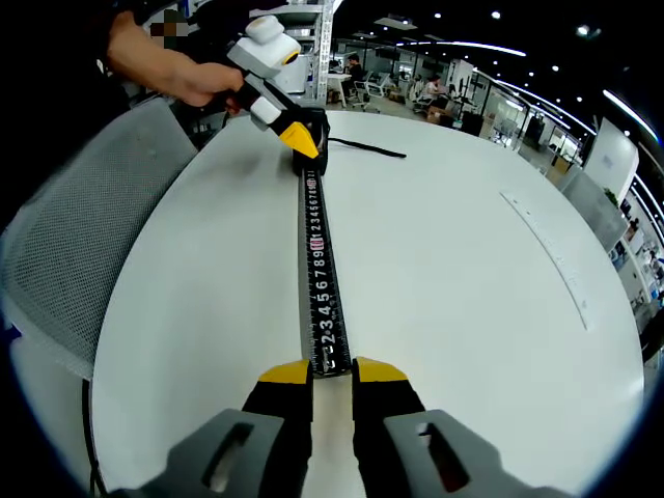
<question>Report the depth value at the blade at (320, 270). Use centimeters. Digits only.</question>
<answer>16.1</answer>
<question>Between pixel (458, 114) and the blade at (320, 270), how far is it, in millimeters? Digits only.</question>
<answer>5365</answer>
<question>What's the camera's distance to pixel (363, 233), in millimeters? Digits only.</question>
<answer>211</answer>
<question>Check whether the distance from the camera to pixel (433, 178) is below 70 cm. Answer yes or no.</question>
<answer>Yes</answer>
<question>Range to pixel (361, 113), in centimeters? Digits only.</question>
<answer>55.5</answer>
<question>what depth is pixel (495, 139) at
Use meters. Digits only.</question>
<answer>3.636</answer>
